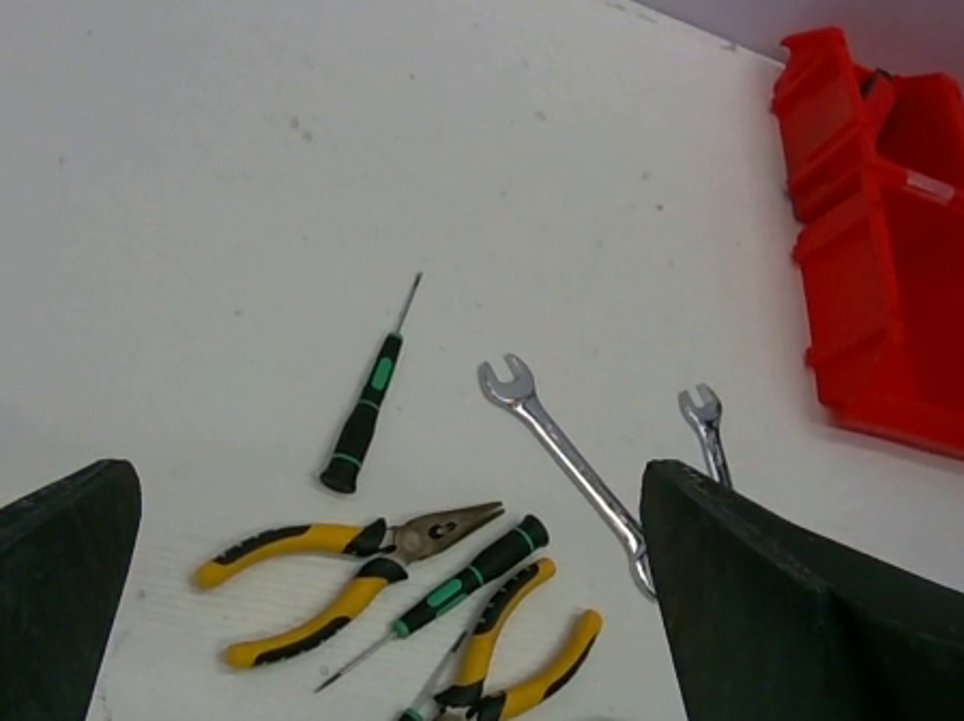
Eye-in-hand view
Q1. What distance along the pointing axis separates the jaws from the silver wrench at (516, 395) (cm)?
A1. 22.2 cm.

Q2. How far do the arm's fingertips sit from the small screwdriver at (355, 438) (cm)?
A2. 28.6 cm.

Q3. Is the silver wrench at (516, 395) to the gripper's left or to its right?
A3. Right.

